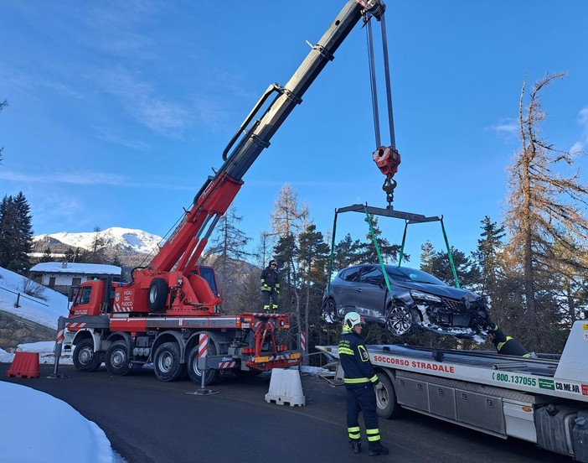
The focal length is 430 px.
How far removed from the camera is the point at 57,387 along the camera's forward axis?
9.85 metres

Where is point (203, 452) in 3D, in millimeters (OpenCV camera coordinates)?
(-1107, 2690, 5254)

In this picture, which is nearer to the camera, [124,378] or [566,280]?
[124,378]

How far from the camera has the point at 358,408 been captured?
5395 mm

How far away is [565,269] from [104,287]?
50.6 feet

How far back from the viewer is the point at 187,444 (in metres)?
5.60

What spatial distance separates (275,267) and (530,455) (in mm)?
7577

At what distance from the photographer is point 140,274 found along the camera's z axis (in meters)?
12.6

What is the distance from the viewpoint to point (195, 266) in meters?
12.2

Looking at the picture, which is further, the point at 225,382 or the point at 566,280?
the point at 566,280

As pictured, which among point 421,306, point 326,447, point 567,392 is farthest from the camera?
point 421,306

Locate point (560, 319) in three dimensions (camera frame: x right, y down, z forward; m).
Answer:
(9.12, 2.99, 14.74)

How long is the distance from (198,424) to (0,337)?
57.4 feet

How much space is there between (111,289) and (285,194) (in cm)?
1820

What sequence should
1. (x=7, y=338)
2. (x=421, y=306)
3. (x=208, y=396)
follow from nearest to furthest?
(x=421, y=306)
(x=208, y=396)
(x=7, y=338)

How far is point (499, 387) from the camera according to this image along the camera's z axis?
5344mm

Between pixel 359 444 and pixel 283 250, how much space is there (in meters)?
23.3

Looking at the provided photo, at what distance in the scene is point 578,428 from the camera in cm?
439

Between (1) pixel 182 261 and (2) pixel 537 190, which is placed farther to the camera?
(2) pixel 537 190

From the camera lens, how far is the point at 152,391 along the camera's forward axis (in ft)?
31.3

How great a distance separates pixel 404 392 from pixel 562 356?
2.71 m

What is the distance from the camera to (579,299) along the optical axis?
14.6m

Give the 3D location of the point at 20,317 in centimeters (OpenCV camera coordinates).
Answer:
(-1287, 404, 2030)
